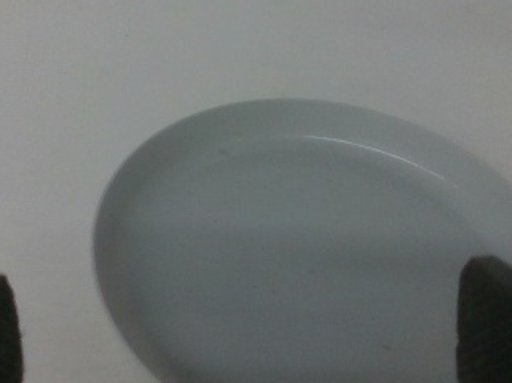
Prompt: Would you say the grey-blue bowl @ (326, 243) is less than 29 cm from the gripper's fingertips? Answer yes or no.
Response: yes

